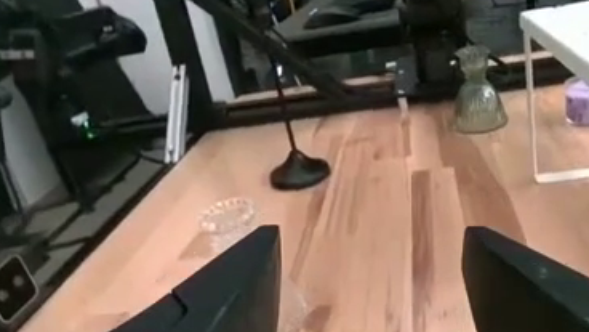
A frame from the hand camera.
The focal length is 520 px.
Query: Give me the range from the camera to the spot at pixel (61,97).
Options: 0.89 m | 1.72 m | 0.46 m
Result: 0.89 m
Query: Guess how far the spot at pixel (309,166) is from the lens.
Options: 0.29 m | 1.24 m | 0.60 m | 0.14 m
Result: 0.60 m
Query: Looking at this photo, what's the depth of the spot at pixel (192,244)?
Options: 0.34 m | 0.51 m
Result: 0.51 m
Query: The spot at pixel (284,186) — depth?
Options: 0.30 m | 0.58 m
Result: 0.58 m
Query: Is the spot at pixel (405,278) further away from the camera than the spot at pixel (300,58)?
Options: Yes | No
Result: No
